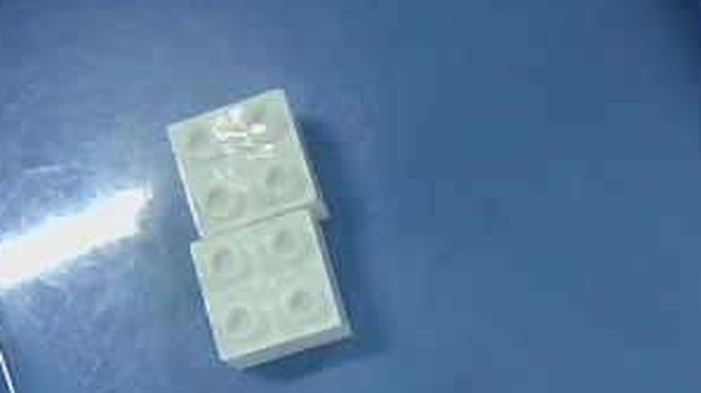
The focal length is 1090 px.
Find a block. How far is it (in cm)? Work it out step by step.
Position in the image: (269, 283)
Edge pixels: (249, 225), (288, 353)
Size in pixels = sqrt((288 - 249)**2 + (353 - 225)**2) = 134 px
True size ~ 3.4 cm
Distance = focal length * true size / size in pixels = 1090 * 3.4 / 134 = 27.7 cm
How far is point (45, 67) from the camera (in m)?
0.309
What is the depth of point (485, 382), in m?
0.289
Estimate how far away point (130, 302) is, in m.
0.297
